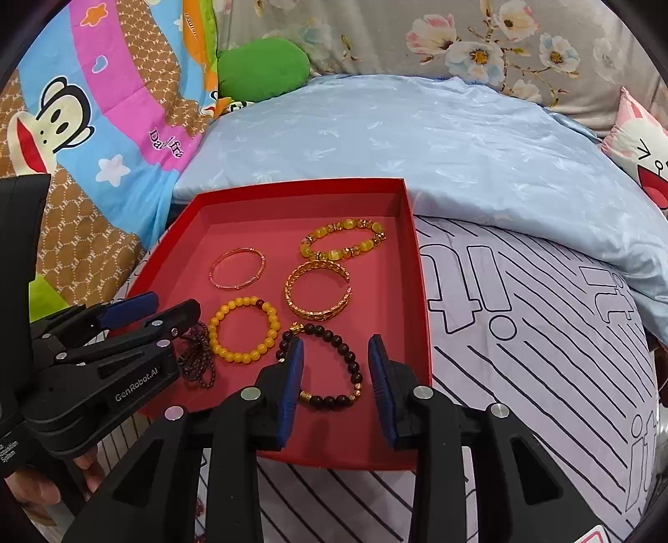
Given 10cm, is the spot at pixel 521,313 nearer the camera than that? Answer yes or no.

no

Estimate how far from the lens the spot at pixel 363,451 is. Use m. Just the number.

0.133

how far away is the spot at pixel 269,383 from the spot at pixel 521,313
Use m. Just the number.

0.203

